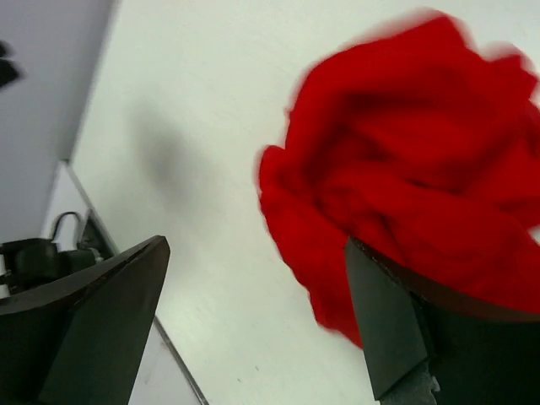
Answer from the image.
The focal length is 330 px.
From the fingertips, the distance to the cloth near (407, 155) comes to 95 mm.
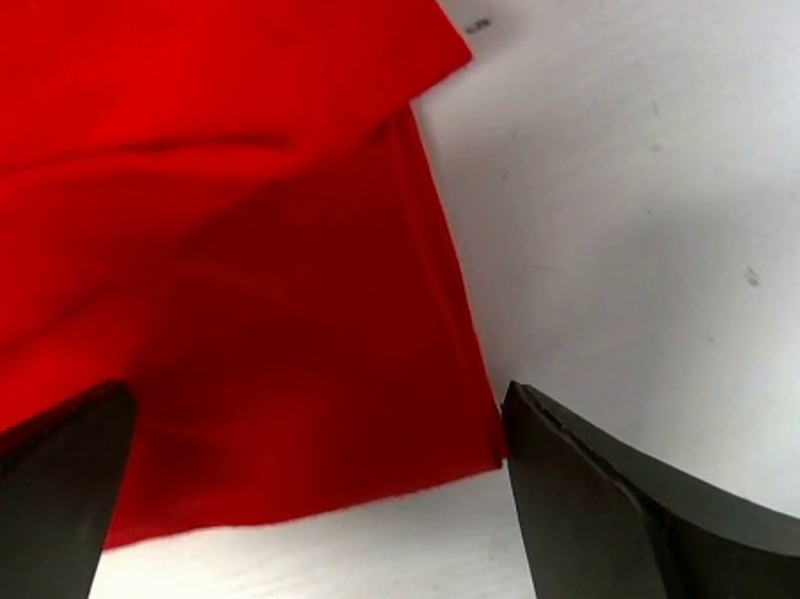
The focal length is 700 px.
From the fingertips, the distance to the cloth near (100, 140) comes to 67 mm.
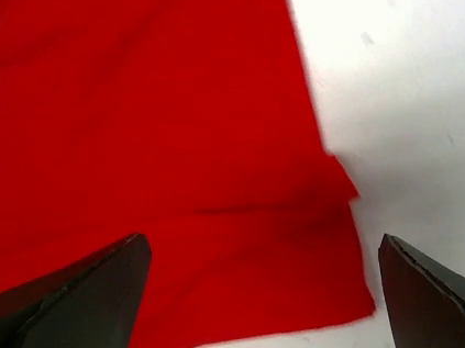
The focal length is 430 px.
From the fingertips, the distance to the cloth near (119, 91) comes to 163 mm.
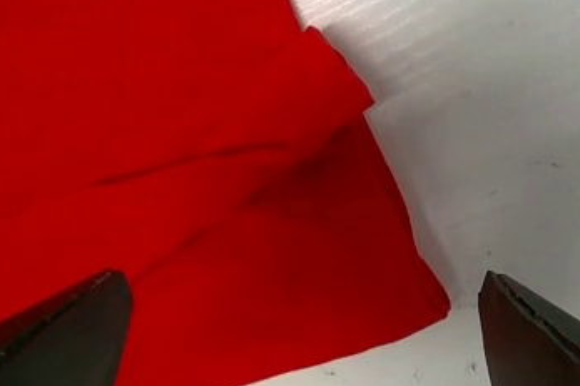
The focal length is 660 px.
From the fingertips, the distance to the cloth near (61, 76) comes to 122 mm.
